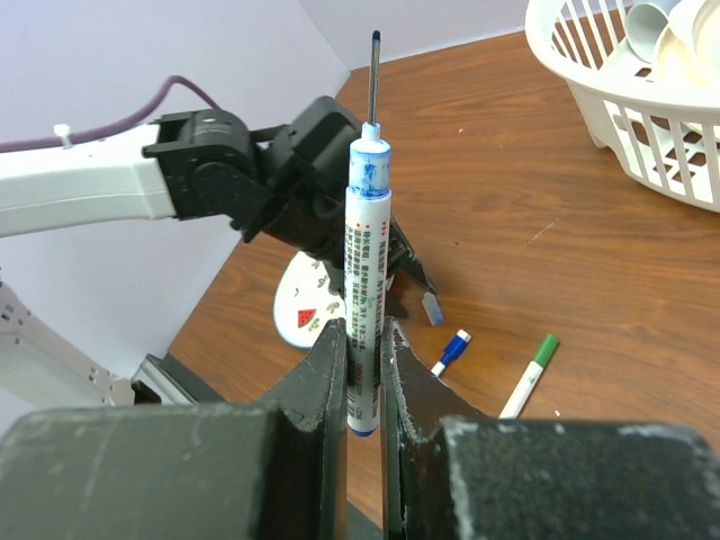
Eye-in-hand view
Operator: Between the surface at (564, 264) and the surface at (663, 324), which is at greater depth?
Robot: surface at (564, 264)
Operator: Does the camera see the surface at (317, 234) at a greater distance than the surface at (91, 158)? (yes/no)
Robot: Yes.
Operator: How far off is the surface at (389, 81) from whoever took this picture? I need it in millimeters. Roughly is fine. Digits only.
Robot: 848
Operator: How much distance lies between the surface at (389, 81) and the surface at (516, 254), point to point? I need it in millimeters. Roughly is fine. Digits only.
Robot: 525
Operator: Checking: how far is the surface at (475, 327) from my camera right now? I need it in millimeters. Roughly is fine. Digits only.
Robot: 461
Operator: Let me know the depth of the surface at (516, 254). I need it in millimeters. Roughly is fine. Digits only.
Robot: 477
